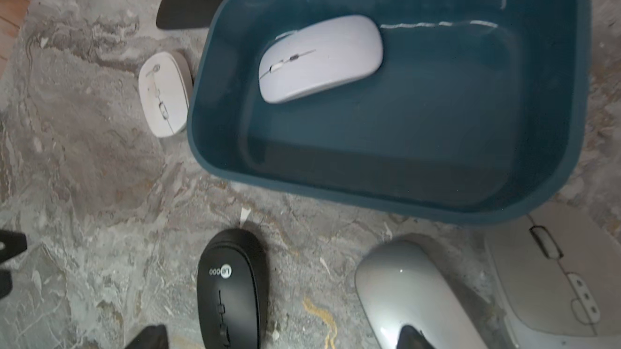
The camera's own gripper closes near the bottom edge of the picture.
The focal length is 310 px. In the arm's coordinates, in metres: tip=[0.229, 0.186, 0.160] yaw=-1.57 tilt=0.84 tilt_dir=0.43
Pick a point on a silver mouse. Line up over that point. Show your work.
Silver mouse: pixel (410, 289)
Where the gripper would land: (367, 297)
Gap right in the picture ~ 0.028 m
Gap up in the picture ~ 0.006 m
Picture right, in the arm's axes = (cos(yaw), sin(yaw)) = (cos(-1.57), sin(-1.57)) = (0.001, -1.000)
Picture up, in the arm's axes = (-sin(yaw), cos(yaw)) = (1.000, 0.001)
Move = gap right * picture right + gap up * picture up = 0.028 * (0.001, -1.000) + 0.006 * (1.000, 0.001) = (0.006, -0.028) m
Goal = tip + move = (0.229, 0.186) + (0.006, -0.028) = (0.235, 0.158) m
Distance to move = sqrt(0.006**2 + (-0.028)**2) = 0.029 m
Lined up already (within 0.02 m)? 0.029 >= 0.02, so no
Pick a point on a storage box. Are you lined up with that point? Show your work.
Storage box: pixel (361, 196)
Where the gripper would land: (367, 297)
Gap right in the picture ~ 0.009 m
Gap up in the picture ~ 0.056 m
Picture right, in the arm's axes = (cos(yaw), sin(yaw)) = (cos(-1.57), sin(-1.57)) = (0.001, -1.000)
Picture up, in the arm's axes = (-sin(yaw), cos(yaw)) = (1.000, 0.001)
Move = gap right * picture right + gap up * picture up = 0.009 * (0.001, -1.000) + 0.056 * (1.000, 0.001) = (0.056, -0.009) m
Goal = tip + move = (0.229, 0.186) + (0.056, -0.009) = (0.285, 0.177) m
Distance to move = sqrt(0.056**2 + (-0.009)**2) = 0.057 m
Lined up (within 0.02 m)? 0.057 >= 0.02, so no
